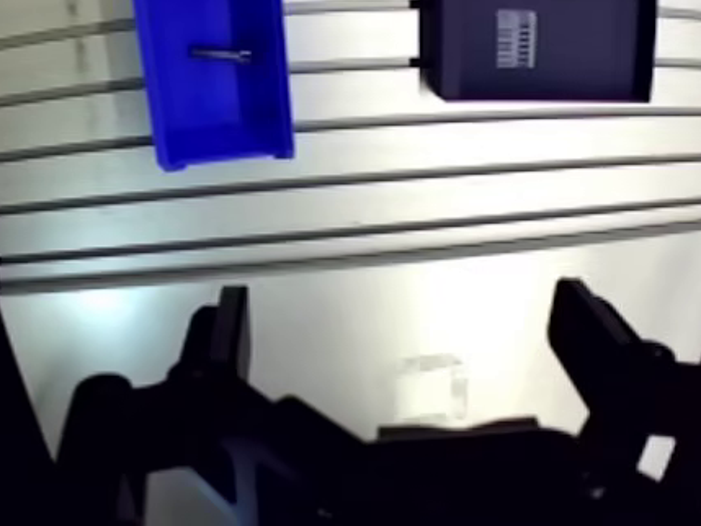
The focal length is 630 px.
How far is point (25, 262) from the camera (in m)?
0.56
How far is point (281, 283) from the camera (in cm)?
57.0
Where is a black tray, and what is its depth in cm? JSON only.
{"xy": [487, 74], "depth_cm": 50.7}
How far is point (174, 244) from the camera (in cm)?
56.1
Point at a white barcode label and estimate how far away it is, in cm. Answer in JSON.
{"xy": [513, 40], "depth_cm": 49.6}
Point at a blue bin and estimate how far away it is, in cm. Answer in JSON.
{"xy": [209, 121], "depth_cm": 51.2}
